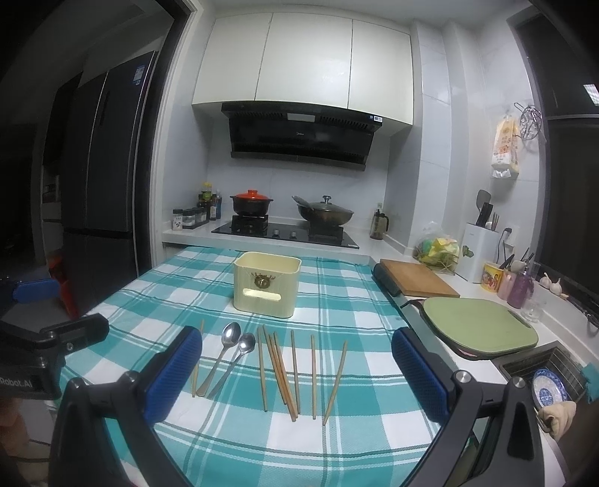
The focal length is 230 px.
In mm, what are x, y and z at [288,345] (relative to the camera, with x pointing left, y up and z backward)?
(16, -183, -467)

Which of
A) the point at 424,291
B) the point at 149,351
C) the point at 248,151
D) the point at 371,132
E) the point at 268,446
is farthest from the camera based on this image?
the point at 248,151

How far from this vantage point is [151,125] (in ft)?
2.586

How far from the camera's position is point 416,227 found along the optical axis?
1.049m

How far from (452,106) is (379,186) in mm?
772

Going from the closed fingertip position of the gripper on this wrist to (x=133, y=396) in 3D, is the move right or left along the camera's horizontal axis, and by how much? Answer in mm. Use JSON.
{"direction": "left", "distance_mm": 58}

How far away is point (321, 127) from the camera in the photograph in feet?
3.902

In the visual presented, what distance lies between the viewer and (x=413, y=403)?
31.1 centimetres

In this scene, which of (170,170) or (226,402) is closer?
(226,402)

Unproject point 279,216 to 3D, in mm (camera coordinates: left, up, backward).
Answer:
(109, 294, -1566)

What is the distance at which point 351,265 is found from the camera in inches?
39.79

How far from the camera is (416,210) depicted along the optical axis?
1.027 metres

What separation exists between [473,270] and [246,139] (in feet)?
4.629

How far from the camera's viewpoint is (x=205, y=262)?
2.834ft

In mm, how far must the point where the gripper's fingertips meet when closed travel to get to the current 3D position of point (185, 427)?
275

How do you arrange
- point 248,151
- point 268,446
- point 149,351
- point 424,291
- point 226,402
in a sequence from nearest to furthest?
point 268,446 < point 226,402 < point 149,351 < point 424,291 < point 248,151

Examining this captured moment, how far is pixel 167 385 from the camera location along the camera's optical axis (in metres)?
0.072

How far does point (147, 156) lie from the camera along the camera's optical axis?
0.835m

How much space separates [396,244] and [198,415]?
1.215 meters

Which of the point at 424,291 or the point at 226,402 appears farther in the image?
the point at 424,291

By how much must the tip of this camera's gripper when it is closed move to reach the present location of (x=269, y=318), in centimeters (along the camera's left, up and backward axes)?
(6.6, -11.1, -42.7)

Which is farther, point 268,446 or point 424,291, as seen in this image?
point 424,291

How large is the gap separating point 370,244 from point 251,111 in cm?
98.7

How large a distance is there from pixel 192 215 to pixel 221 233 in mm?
224

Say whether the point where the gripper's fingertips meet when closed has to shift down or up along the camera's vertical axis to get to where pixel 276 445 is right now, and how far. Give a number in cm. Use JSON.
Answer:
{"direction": "down", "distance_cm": 21.7}

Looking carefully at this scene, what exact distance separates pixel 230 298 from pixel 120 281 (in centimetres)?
93.1

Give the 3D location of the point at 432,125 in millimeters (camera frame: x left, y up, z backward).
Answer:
(-706, 691, -885)
